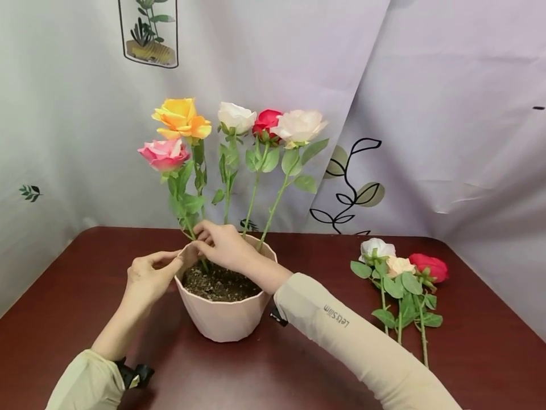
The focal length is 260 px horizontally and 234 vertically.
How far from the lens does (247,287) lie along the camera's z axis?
17.58 inches

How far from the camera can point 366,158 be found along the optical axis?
2.119 feet

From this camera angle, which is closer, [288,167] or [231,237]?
[231,237]

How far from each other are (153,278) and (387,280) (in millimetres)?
469

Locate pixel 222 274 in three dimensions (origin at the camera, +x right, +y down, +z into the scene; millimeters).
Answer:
(-92, 139, 467)

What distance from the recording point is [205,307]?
36.0cm

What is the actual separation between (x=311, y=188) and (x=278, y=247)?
0.971 feet

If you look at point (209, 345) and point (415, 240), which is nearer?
point (209, 345)

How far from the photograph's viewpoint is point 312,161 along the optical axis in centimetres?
57.7

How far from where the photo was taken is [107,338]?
0.291 meters

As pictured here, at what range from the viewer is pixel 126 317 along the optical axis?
311 millimetres

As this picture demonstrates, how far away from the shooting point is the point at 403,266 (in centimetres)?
61.0

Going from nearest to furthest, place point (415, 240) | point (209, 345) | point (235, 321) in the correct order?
1. point (235, 321)
2. point (209, 345)
3. point (415, 240)

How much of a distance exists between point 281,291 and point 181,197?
0.727ft

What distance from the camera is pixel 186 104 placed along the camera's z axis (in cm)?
37.9

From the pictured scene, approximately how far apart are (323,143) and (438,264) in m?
0.410

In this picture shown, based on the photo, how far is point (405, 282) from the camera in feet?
1.916

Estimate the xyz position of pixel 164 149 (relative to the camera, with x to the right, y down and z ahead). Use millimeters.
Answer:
(-156, -88, 360)

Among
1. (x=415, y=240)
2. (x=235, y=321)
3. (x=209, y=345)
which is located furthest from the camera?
(x=415, y=240)

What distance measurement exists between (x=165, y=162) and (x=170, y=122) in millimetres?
78

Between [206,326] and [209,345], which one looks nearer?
[206,326]

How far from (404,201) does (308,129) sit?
0.395 meters

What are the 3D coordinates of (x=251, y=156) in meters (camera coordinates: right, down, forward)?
(-0.041, -0.099, 0.484)
